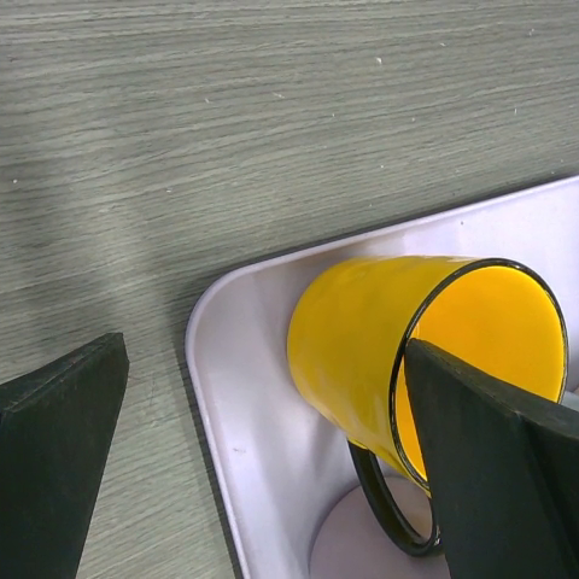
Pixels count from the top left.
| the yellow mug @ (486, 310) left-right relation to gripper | right |
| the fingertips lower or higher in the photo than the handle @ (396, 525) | higher |
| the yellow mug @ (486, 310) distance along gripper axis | 41 mm |
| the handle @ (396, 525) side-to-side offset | 54 mm right |
